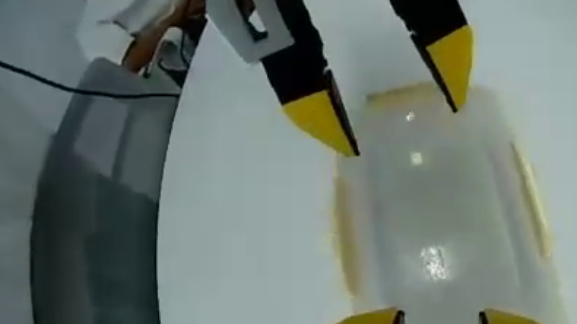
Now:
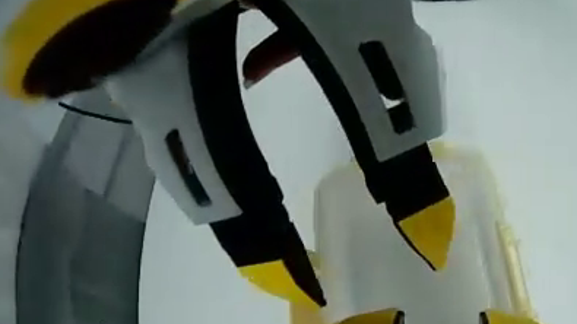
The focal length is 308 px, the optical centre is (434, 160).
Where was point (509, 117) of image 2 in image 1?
[518, 60]
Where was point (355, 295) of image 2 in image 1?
[378, 233]
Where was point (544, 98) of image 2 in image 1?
[550, 44]
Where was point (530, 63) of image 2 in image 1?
[536, 12]
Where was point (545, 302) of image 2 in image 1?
[562, 232]
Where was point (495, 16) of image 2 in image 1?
out of view
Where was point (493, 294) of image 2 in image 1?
[512, 223]
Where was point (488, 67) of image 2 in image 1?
[496, 15]
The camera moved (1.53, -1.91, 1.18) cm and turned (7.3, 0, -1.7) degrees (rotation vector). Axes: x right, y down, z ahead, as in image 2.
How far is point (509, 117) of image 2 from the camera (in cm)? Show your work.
Same point in image 1: (518, 60)
Lens distortion: too large to triangulate
Depth by eye ~ 29.2 cm
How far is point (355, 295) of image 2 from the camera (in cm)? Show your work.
Same point in image 1: (378, 233)
Lens distortion: too large to triangulate
Depth by eye ~ 21.4 cm
